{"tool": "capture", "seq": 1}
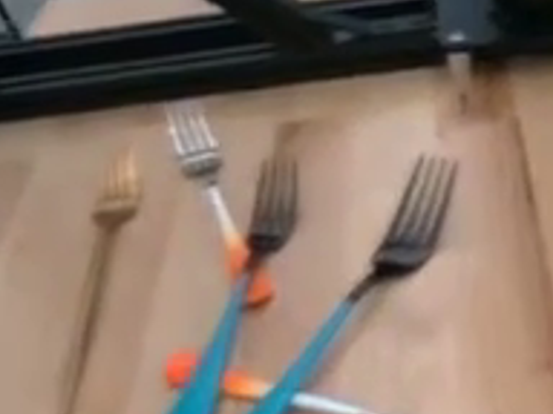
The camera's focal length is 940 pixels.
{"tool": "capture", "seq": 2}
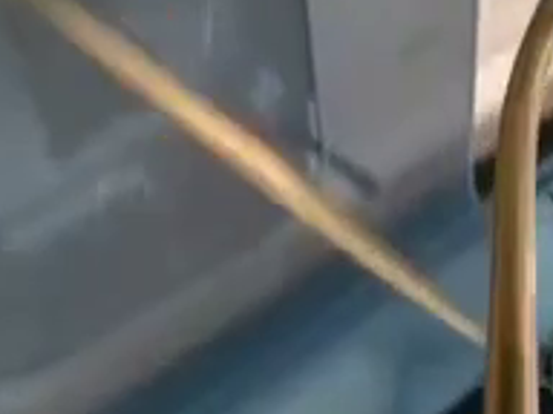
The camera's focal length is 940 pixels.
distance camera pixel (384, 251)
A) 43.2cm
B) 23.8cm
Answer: B) 23.8cm
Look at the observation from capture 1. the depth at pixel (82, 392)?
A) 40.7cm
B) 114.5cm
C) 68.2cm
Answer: A) 40.7cm
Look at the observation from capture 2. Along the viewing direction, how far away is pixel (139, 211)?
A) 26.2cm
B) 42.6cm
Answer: A) 26.2cm
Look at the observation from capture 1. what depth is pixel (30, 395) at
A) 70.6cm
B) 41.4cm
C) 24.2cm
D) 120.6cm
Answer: B) 41.4cm
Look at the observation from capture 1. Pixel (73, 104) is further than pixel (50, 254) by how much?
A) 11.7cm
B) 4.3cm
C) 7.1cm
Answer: A) 11.7cm
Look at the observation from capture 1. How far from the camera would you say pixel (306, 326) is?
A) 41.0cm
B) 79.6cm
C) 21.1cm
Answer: A) 41.0cm
